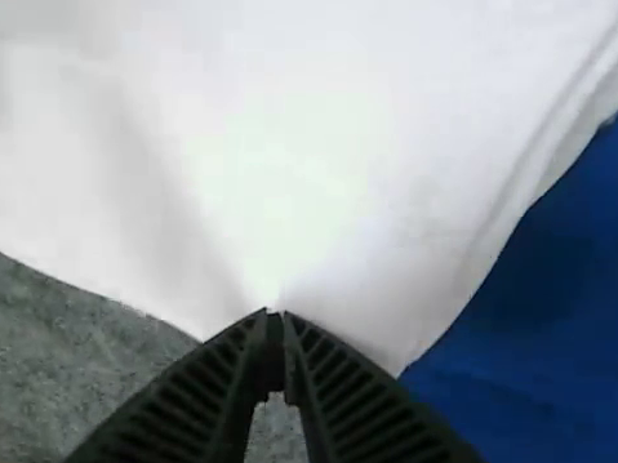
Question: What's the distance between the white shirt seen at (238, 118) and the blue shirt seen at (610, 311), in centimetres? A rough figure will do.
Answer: 10 centimetres

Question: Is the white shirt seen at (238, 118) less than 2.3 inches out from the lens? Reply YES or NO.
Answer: NO

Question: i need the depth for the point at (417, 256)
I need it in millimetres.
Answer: 134 millimetres

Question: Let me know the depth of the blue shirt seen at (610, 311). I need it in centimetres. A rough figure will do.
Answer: 14 centimetres

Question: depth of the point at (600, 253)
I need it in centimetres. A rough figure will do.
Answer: 13 centimetres

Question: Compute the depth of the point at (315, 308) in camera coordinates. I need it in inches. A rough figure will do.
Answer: 6 inches

